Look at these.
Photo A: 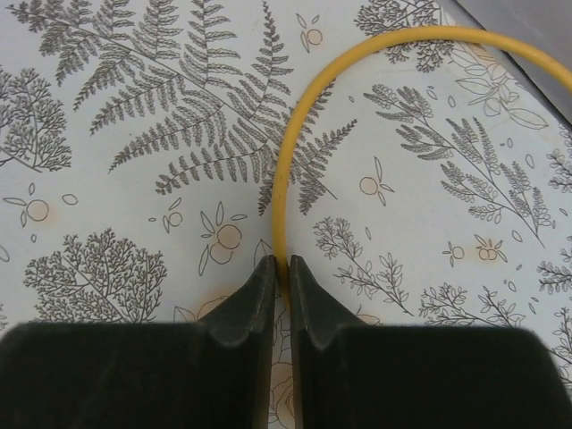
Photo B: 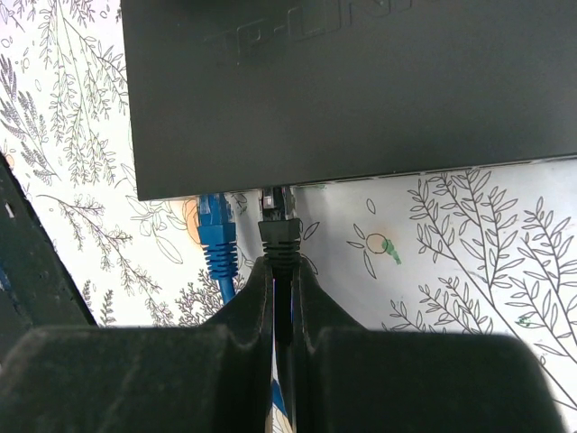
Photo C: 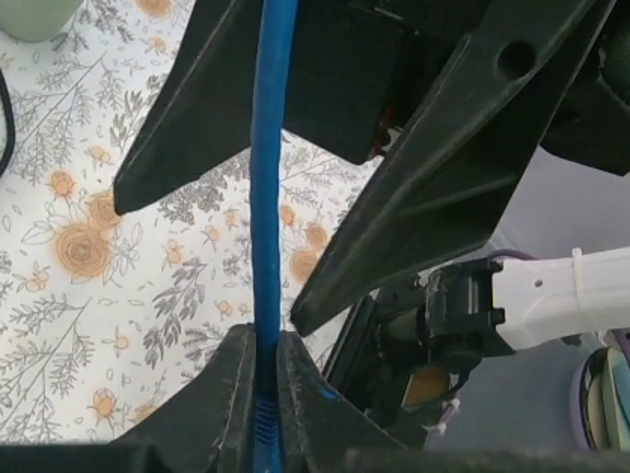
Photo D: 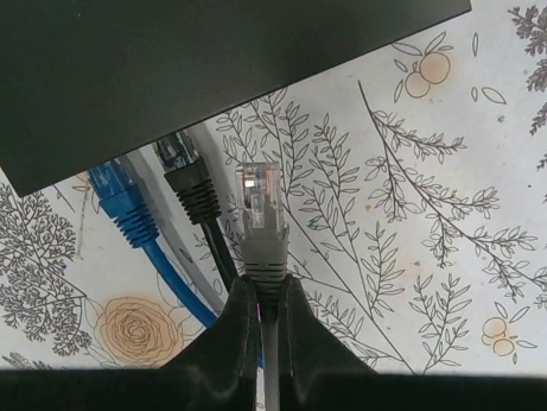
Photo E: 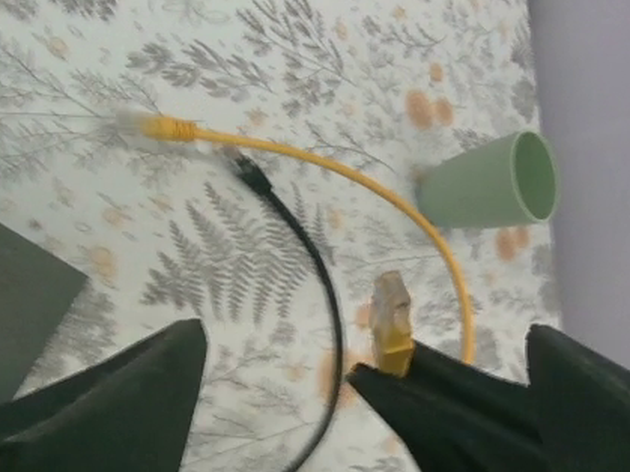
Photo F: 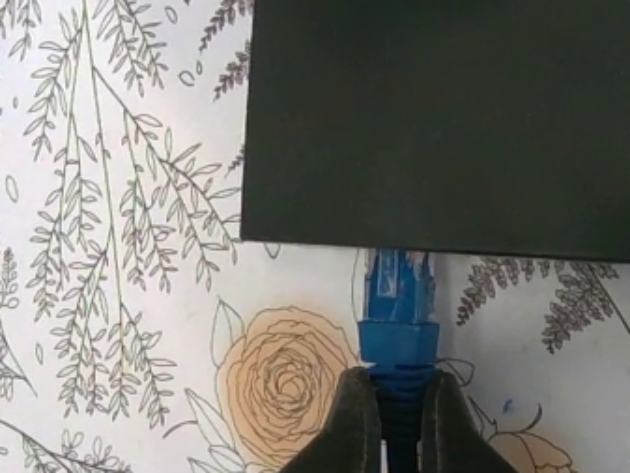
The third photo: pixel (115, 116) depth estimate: 19.9 inches
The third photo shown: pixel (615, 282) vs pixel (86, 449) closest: pixel (86, 449)
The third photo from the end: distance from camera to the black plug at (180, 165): 6.4 inches
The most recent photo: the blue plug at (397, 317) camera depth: 5.5 inches
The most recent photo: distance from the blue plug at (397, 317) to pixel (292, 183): 1.2 inches
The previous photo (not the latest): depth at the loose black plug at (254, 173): 15.6 inches
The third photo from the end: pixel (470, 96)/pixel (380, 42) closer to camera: pixel (380, 42)
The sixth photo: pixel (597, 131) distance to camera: 4.3 inches
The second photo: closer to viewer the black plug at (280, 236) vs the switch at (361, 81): the switch
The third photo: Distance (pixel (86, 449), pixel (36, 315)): 16.2 inches
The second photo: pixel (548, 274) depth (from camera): 4.5 inches
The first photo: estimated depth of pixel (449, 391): 1.2 inches
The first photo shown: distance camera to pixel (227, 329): 2.9 inches
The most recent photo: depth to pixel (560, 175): 4.4 inches
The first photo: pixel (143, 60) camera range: 6.1 inches
